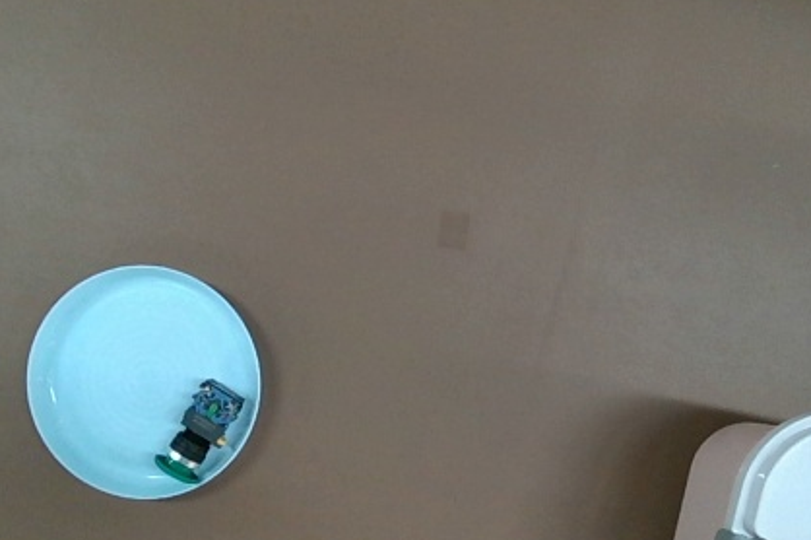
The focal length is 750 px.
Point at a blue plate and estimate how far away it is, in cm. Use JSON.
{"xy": [105, 379], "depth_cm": 60.5}
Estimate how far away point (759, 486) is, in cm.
45.8
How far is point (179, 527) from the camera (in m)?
0.61
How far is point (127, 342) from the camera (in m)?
0.60
